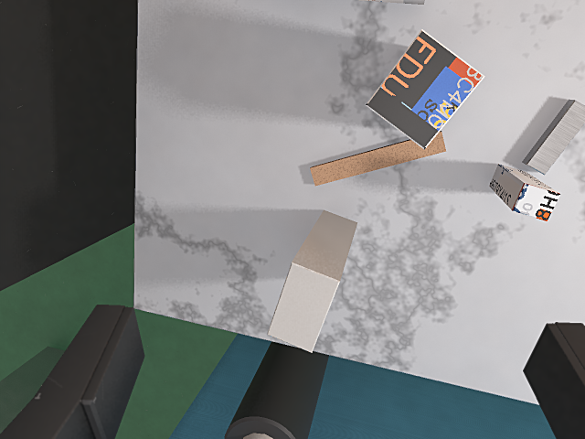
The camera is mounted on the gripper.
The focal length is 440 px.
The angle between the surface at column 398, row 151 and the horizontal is 0 degrees.
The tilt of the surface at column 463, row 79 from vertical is 90 degrees.
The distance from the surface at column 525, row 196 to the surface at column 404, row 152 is 11.1 cm.
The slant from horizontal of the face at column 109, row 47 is 90 degrees.
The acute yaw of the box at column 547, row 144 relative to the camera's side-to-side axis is 61 degrees.
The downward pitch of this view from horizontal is 69 degrees.
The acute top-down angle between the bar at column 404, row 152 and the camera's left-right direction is 17 degrees.
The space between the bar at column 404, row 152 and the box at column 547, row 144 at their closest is 6.1 cm.
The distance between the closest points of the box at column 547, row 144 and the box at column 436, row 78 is 8.0 cm.
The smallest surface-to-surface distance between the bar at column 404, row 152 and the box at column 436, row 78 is 0.4 cm.
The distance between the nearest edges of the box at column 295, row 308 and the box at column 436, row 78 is 9.6 cm.
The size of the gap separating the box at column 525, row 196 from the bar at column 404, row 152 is 4.4 cm.
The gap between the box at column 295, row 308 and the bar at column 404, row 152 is 2.5 cm.
